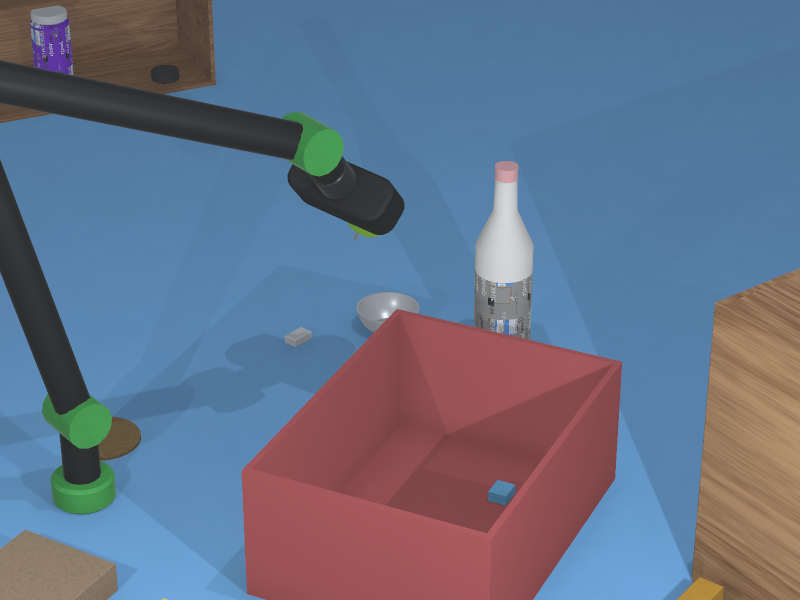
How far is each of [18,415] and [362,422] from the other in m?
0.474

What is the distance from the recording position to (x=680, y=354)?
9.329 ft

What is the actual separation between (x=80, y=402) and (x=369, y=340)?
35.9 cm

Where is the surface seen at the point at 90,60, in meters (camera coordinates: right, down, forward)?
(-0.554, -0.428, 3.717)

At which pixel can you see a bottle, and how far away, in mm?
(504, 262), 2694 mm

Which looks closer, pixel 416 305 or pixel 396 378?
pixel 396 378

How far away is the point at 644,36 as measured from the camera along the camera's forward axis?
12.600ft

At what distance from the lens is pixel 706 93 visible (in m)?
3.613

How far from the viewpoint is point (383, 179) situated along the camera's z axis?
100.17 inches

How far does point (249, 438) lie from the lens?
2661mm

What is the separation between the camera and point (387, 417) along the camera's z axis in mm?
2637

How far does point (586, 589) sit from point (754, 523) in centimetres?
22.4

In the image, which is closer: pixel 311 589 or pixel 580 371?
pixel 311 589

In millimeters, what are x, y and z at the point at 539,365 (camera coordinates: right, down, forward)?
(171, 80, 2544)

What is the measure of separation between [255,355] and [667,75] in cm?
117.6

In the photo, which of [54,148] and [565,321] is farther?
[54,148]

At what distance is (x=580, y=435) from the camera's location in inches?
94.60

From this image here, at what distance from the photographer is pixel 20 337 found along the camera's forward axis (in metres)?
2.884
